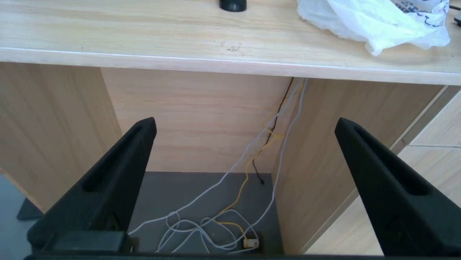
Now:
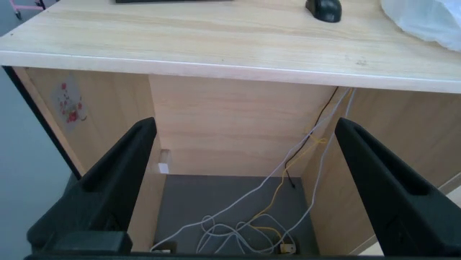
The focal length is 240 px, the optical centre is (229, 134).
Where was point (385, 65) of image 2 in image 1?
[258, 50]
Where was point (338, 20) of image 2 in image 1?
[243, 10]
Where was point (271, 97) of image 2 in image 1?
[227, 92]
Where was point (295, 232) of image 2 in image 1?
[260, 227]
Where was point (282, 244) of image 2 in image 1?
[245, 239]
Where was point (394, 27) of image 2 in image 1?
[297, 15]
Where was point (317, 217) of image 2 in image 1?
[281, 212]
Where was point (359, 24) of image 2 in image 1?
[264, 13]
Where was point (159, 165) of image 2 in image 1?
hidden
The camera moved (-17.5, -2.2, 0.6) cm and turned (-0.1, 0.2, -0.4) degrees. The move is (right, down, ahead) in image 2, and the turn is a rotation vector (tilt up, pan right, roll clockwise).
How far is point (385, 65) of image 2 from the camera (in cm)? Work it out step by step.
Same point in image 1: (258, 50)
Lens distortion: small
Corrected for the turn = (258, 50) rotated by (0.1, -0.2, 0.4) degrees = (258, 50)
Parallax in x = 258 − 385 = -127 px
Pixels from centre = 258 − 229 = 29 px
Depth = (focal length × move right − pixels from centre × move ahead) / parallax = (240 × (-17.5) − 29 × 0.6) / (-127) = (-4200 − 17.4) / (-127) = -4217.4 / (-127) = 33.2 cm
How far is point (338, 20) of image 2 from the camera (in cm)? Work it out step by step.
Same point in image 1: (243, 10)
Lens distortion: small
Corrected for the turn = (243, 10) rotated by (0.1, -0.2, 0.4) degrees = (243, 10)
Parallax in x = 243 − 338 = -95 px
Pixels from centre = 243 − 229 = 14 px
Depth = (focal length × move right − pixels from centre × move ahead) / parallax = (240 × (-17.5) − 14 × 0.6) / (-95) = (-4200 − 8.4) / (-95) = -4208.4 / (-95) = 44.3 cm
